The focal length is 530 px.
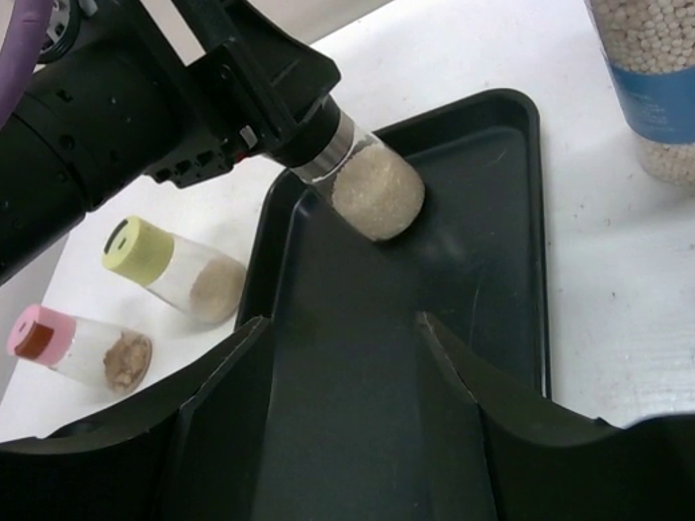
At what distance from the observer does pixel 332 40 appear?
559 millimetres

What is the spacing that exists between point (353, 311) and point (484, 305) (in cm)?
10.0

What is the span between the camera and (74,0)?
0.683ft

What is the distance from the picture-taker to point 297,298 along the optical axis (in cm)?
41.9

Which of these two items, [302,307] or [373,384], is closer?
[373,384]

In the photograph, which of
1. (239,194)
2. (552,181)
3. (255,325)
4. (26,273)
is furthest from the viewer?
(26,273)

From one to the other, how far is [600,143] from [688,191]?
6.2 cm

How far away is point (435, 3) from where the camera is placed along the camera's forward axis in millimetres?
477

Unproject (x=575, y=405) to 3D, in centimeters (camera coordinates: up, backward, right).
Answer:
(-7.3, -26.0, 11.5)

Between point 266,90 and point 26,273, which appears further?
point 26,273

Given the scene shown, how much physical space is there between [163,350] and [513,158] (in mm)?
359

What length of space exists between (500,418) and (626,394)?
0.693ft

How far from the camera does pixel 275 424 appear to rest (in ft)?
1.24

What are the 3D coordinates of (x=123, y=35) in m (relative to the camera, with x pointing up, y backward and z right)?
(0.092, -0.214, -0.091)

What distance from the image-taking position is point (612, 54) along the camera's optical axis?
21.7cm

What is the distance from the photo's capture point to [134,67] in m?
0.22

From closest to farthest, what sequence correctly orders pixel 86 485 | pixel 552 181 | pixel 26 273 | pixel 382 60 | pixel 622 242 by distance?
pixel 86 485 → pixel 622 242 → pixel 552 181 → pixel 382 60 → pixel 26 273

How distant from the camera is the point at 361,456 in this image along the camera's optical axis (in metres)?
0.32

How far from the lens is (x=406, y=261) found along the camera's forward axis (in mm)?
367

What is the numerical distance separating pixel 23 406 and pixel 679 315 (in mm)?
687

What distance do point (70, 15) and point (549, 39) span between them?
31.2cm

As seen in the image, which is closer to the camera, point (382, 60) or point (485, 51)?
point (485, 51)

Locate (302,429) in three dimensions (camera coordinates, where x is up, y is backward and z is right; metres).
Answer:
(-0.115, -0.360, -0.030)
